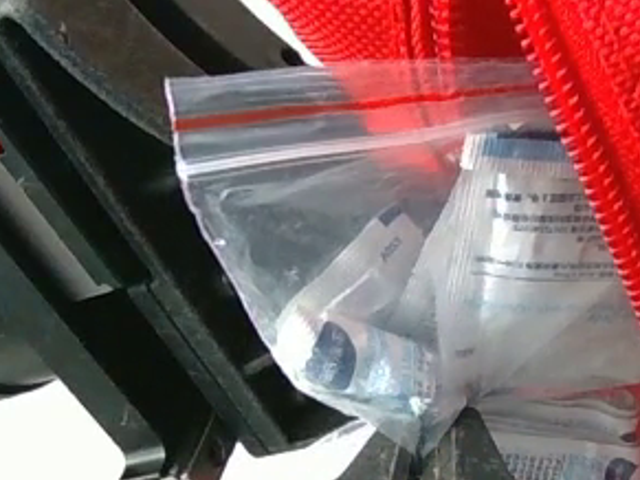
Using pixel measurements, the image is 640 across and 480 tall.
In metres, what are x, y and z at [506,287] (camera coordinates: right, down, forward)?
(0.026, 0.007, 0.120)

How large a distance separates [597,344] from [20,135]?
95 millimetres

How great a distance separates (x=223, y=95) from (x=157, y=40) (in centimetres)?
4.5

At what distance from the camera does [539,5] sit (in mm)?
89

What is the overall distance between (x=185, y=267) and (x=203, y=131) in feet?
0.157

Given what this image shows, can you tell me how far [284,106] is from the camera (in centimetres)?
11.6

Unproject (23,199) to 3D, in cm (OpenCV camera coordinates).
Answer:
(-4.7, -0.6, 15.1)

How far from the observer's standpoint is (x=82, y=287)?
158 mm

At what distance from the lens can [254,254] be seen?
12.3cm

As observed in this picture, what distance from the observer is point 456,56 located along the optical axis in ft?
0.348

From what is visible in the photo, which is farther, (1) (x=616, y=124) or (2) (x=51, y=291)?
(2) (x=51, y=291)

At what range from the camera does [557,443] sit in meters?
0.132

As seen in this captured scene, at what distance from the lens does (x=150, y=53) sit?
0.154 m

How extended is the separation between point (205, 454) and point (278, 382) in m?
0.021

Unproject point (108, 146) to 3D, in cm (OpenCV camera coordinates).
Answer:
(-3.4, -1.5, 15.3)

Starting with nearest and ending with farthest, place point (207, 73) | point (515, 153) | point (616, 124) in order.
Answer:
point (616, 124) → point (515, 153) → point (207, 73)

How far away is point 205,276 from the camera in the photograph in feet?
0.536

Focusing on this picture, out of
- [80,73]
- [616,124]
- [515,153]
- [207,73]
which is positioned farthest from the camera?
[207,73]

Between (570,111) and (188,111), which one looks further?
(188,111)

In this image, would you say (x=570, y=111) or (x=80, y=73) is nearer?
(x=570, y=111)

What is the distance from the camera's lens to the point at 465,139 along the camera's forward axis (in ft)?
0.376
